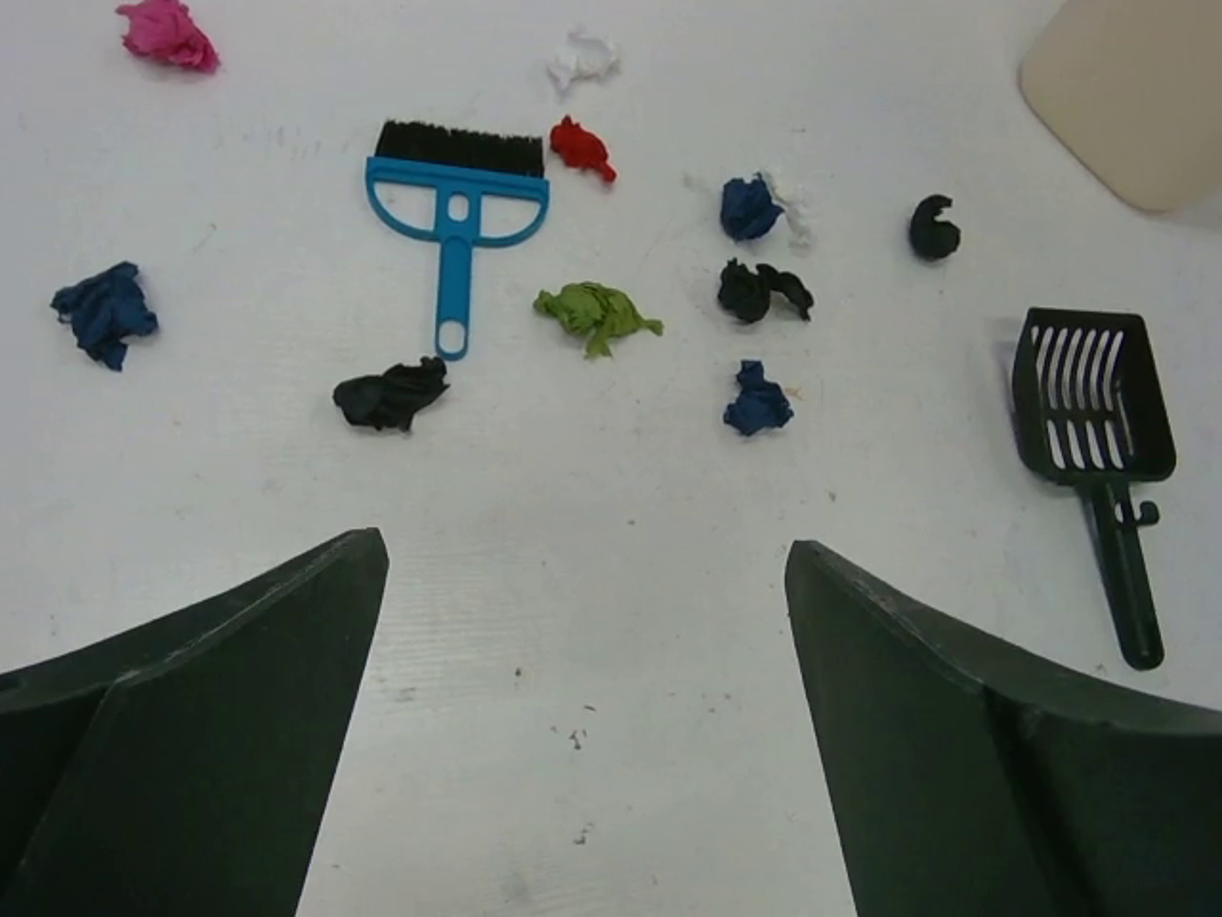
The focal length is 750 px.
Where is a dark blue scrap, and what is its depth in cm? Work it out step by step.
Position in the image: (105, 312)
Endpoints: (75, 339), (143, 297)
Size in the image = sqrt((143 - 75)**2 + (339 - 297)**2) = 80 px
Real size ~ 3.7 cm
Depth = focal length * real size / size in the image = 750 * 3.7 / 80 = 34.7 cm
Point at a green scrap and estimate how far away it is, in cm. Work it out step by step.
Position in the image: (594, 318)
Endpoints: (580, 338), (617, 291)
Size in the image = sqrt((617 - 580)**2 + (338 - 291)**2) = 60 px
Real size ~ 3.5 cm
Depth = focal length * real size / size in the image = 750 * 3.5 / 60 = 43.8 cm
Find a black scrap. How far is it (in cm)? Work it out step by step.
Position in the image: (392, 396)
Endpoints: (344, 416), (448, 384)
Size in the image = sqrt((448 - 344)**2 + (416 - 384)**2) = 109 px
Real size ~ 5.5 cm
Depth = focal length * real size / size in the image = 750 * 5.5 / 109 = 37.8 cm
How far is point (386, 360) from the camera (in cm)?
40.1
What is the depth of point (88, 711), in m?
0.066
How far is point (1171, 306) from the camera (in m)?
0.560
